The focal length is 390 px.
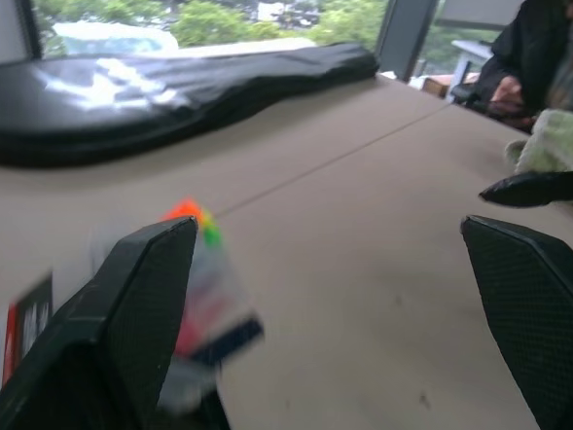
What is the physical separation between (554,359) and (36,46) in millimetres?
1005

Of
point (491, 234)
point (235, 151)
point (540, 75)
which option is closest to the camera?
point (491, 234)

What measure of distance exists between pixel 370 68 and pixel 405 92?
94mm

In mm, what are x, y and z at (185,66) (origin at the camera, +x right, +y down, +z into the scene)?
(-127, -187, 484)

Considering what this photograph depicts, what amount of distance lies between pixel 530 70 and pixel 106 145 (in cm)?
93.2

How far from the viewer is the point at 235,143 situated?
1.394 ft

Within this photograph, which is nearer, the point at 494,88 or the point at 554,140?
the point at 554,140

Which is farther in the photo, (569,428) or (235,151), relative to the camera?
(235,151)

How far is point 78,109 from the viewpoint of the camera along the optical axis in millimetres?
351

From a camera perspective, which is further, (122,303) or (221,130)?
(221,130)

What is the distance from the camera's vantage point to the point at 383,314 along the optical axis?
0.259 m

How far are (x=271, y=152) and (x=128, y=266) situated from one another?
0.364 m

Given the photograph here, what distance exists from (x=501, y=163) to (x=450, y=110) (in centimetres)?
28.3

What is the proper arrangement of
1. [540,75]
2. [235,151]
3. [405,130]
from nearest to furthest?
[235,151], [405,130], [540,75]

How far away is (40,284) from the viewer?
8.77 inches

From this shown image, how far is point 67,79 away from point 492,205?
47.0 centimetres

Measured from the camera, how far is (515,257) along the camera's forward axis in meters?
0.077

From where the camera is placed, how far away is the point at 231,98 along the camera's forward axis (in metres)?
0.438

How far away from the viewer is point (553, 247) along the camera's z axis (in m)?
0.072

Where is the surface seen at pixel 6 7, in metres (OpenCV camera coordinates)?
(-0.551, -0.410, 0.756)

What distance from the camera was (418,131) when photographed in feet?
1.851

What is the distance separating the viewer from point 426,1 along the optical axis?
38.30 inches

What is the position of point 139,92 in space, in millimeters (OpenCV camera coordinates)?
(-152, -127, 399)
